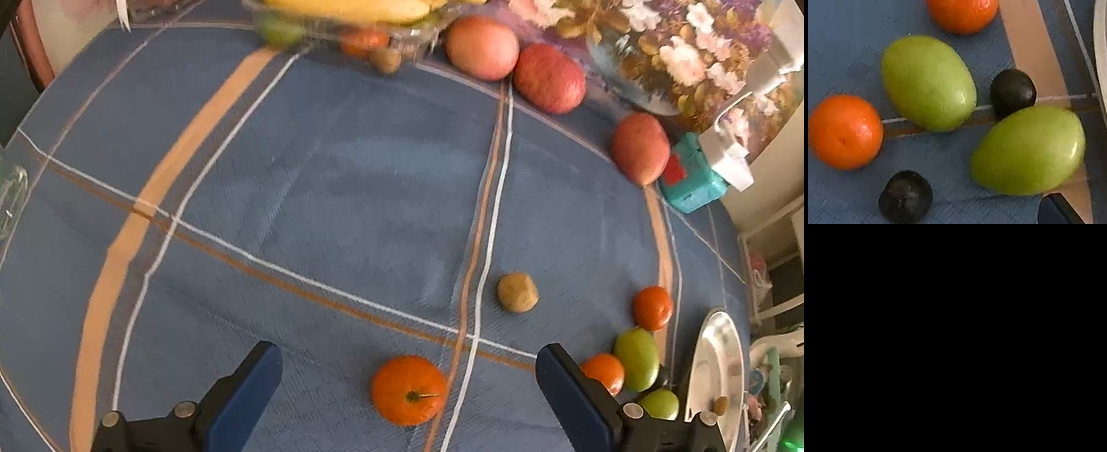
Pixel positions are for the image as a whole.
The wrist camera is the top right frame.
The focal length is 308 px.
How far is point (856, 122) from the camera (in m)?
0.137
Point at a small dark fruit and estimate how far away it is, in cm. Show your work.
Pixel: (905, 196)
Edge pixels: (885, 186), (928, 211)
Span in pixels = sqrt((928 - 885)^2 + (211 - 186)^2) = 50 px
Physical span: about 2.3 cm
Depth = focal length * physical span / span in pixels = 308 * 2.3 / 50 = 14.2 cm
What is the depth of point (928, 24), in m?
0.180
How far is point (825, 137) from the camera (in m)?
0.137
